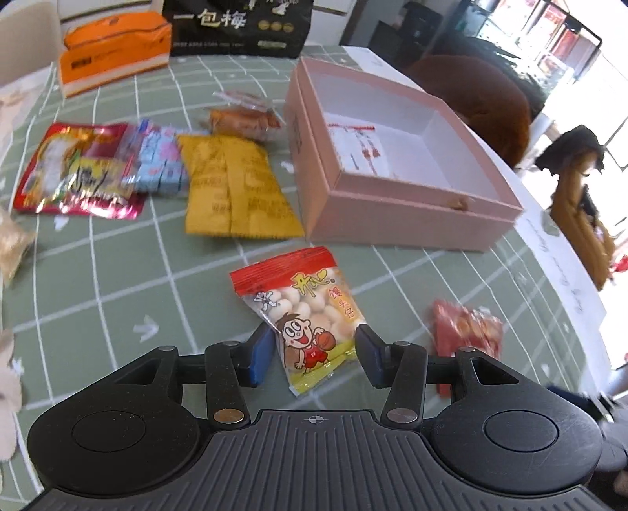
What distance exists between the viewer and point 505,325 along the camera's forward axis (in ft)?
0.755

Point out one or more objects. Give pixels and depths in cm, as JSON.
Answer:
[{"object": "puffed-ball snack packet", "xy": [303, 316], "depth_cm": 14.6}, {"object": "green gridded worktop", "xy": [117, 275], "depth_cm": 15.4}, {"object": "pink box", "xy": [399, 220], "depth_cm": 20.1}]

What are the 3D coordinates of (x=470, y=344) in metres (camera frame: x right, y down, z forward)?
(0.115, 0.062, 0.187)

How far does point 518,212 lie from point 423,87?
2.962 ft

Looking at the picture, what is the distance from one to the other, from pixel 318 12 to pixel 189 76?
1.118m

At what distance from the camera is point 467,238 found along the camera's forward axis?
23.9 cm

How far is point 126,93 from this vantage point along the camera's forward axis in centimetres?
24.6

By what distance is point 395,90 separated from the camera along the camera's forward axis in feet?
0.976

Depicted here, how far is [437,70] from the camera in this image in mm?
836

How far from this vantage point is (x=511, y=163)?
0.792 m

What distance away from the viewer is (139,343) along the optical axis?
14.0 centimetres

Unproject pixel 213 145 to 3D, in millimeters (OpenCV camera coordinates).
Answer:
(-72, -81, 189)

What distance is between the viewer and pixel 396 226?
207 millimetres

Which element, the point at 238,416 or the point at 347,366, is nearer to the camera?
the point at 238,416

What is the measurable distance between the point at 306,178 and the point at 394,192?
6.6 cm

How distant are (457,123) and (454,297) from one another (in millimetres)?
218

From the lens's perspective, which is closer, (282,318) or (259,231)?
(282,318)
